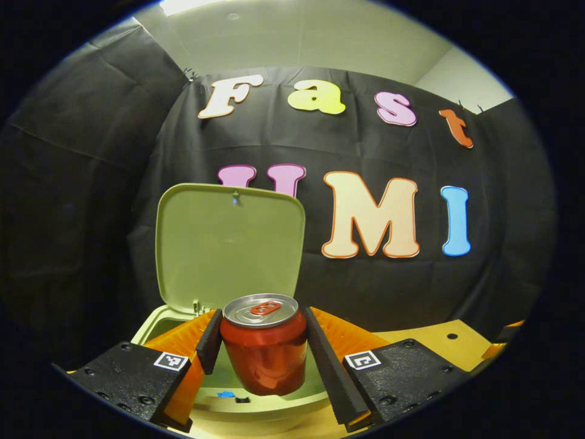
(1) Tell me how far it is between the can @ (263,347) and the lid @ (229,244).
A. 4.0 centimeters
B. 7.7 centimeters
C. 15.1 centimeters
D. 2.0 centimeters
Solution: C.
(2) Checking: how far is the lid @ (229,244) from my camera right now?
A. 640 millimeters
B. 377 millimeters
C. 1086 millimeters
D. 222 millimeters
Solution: D.
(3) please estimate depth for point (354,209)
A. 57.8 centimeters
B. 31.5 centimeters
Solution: A.
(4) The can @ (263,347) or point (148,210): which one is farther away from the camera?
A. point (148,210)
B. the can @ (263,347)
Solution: A.
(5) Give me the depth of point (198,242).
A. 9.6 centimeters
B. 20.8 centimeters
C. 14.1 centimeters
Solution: B.
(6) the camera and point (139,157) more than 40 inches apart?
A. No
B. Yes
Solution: A.
